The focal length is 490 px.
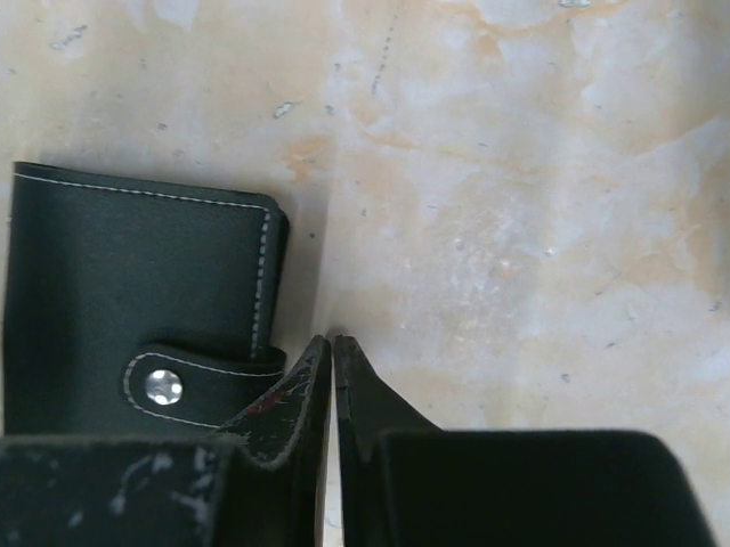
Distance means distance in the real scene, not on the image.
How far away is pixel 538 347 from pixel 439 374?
3.2 cm

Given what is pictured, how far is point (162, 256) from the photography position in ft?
0.42

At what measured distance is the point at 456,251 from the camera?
0.486 ft

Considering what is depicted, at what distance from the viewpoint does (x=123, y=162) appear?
0.460 ft

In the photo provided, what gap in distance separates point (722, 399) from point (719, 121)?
0.283ft

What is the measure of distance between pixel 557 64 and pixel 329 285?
3.56 inches

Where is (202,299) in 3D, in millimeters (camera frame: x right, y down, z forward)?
(-43, 7, 130)

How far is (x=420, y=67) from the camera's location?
13.9 centimetres

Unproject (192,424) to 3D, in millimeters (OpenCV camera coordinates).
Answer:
(-47, 41, 133)

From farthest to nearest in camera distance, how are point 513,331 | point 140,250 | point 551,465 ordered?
point 513,331 > point 140,250 > point 551,465

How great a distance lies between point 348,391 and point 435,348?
60 mm

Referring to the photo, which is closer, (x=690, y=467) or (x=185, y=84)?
(x=185, y=84)

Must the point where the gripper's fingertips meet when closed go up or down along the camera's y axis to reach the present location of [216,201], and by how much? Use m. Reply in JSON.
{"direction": "up", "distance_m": 0.040}

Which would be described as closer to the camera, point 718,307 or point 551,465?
point 551,465

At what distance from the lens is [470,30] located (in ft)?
0.45

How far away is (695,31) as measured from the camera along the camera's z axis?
0.458 ft

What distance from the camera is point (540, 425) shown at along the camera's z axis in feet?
0.52

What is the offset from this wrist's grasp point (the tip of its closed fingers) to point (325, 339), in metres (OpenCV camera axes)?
(-0.003, -0.002, 0.000)

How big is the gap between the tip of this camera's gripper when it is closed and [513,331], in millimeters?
55

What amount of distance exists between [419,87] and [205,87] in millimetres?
60

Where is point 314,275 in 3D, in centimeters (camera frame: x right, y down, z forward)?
(-1.5, 0.1, 14.8)

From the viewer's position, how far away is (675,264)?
0.15 m

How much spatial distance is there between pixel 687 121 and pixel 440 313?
9.0 cm

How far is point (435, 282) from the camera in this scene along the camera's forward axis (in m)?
0.15

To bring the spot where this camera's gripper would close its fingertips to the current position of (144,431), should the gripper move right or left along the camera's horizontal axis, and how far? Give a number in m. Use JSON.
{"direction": "left", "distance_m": 0.053}

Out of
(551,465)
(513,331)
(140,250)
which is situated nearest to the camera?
(551,465)
